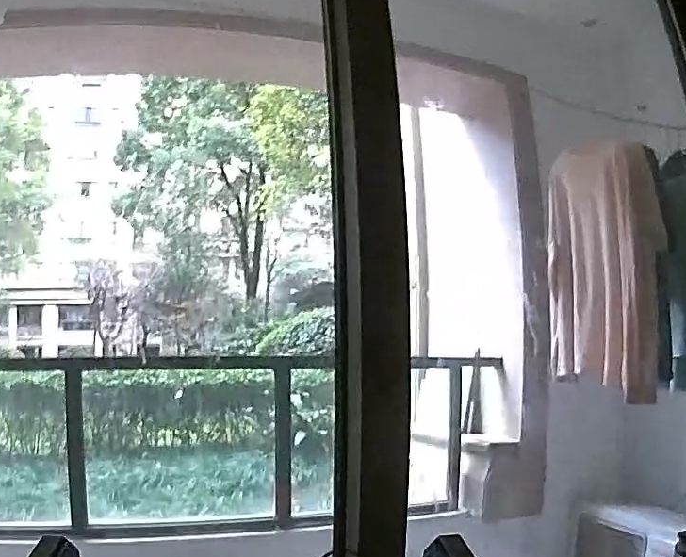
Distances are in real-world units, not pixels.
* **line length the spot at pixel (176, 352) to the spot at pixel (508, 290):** 4.4 feet.
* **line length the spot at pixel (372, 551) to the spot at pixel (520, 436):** 5.8 feet.
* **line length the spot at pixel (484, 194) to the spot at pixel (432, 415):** 3.1 feet.
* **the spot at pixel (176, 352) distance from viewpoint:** 6.2 feet.
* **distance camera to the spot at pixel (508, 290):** 7.7 feet.
